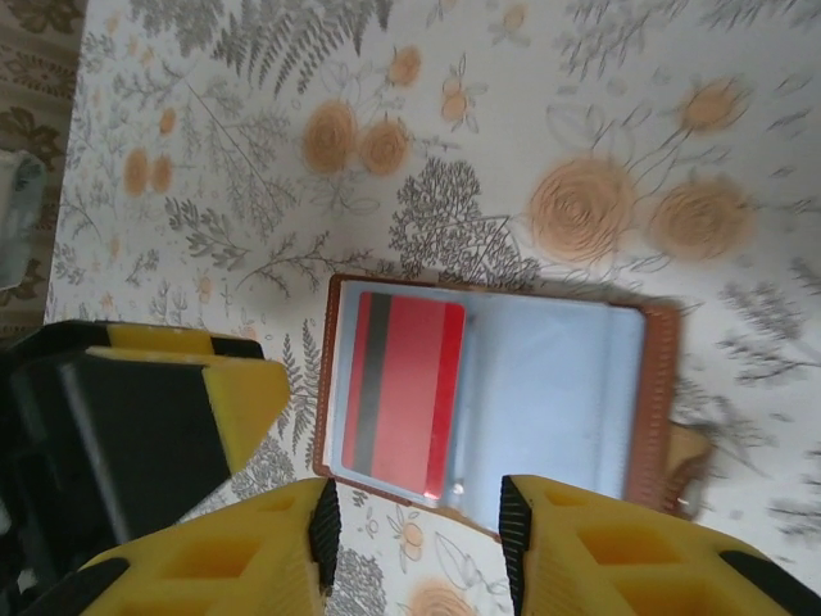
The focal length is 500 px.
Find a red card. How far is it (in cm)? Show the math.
Pixel: (408, 336)
Edges: (390, 483), (413, 298)
Size in the image = √((413 − 390)² + (483 − 298)²) = 186 px
Physical size ≈ 8.5 cm
Depth = focal length × physical size ÷ size in the image = 500 × 8.5 ÷ 186 = 22.8 cm
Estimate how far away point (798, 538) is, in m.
0.154
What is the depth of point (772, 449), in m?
0.158
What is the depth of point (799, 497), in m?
0.154
